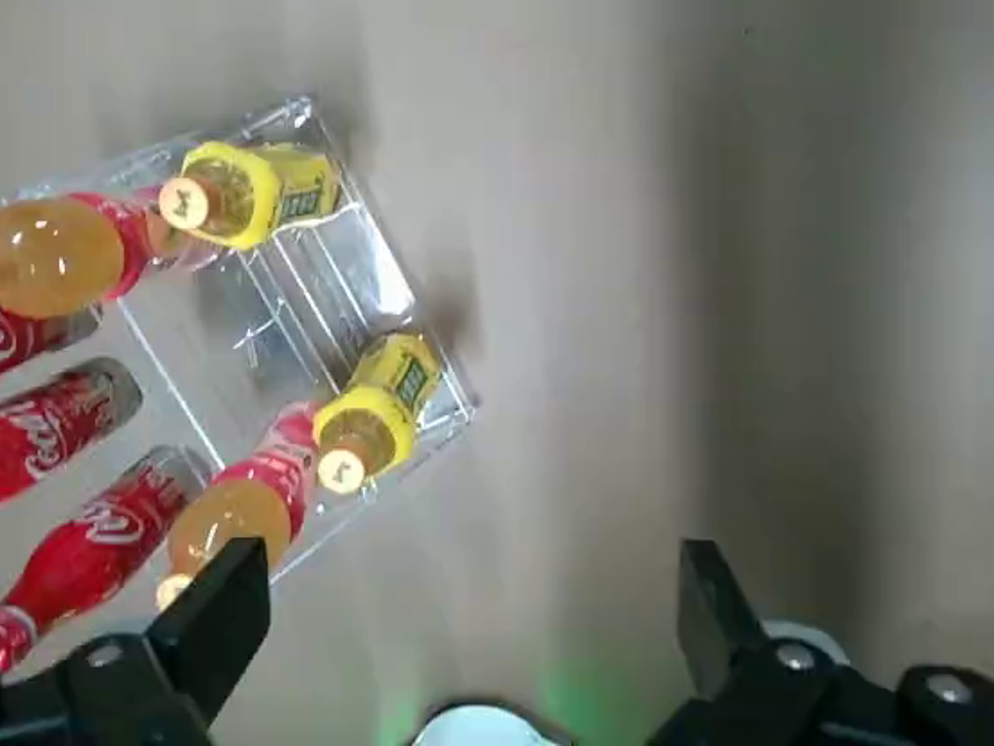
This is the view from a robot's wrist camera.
How far off is the cola at (11,444) from the hand's fingertips?
(A) 35 centimeters (B) 73 centimeters
Answer: (A) 35 centimeters
